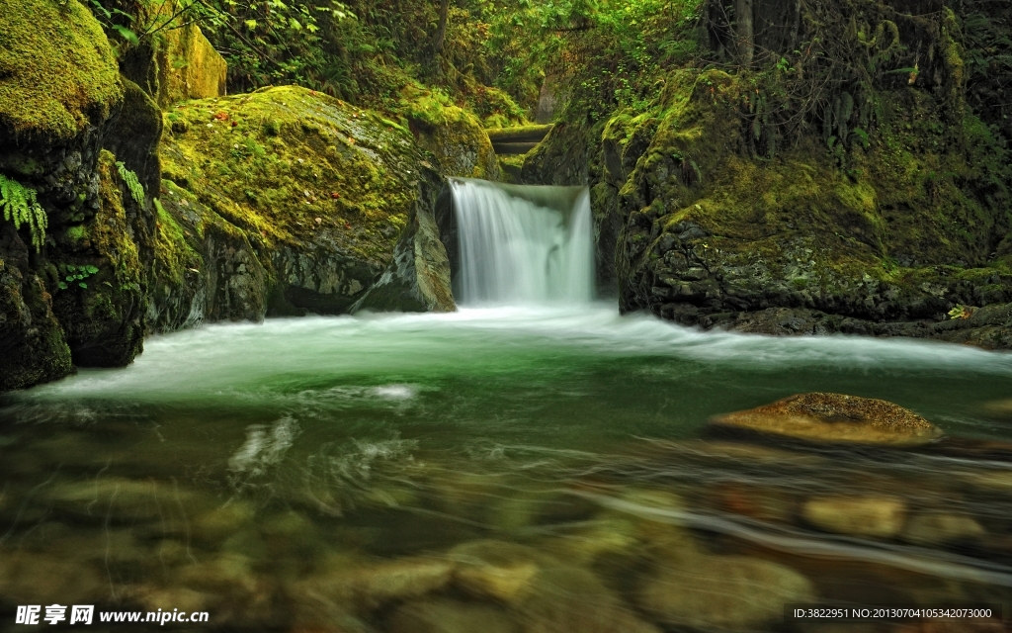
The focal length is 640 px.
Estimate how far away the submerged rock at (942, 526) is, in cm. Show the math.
Edges: (902, 533), (984, 530)
Physical size ≈ 32.8 cm
Size in pixels = √((984 - 902)² + (533 - 530)²) = 82 px
Depth = focal length · physical size / size in pixels = 640 · 32.8 / 82 = 256.0 cm
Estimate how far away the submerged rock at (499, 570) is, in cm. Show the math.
Edges: (447, 555), (539, 573)
Physical size ≈ 32.7 cm
Size in pixels = √((539 - 447)² + (573 - 555)²) = 94 px
Depth = focal length · physical size / size in pixels = 640 · 32.7 / 94 = 222.6 cm
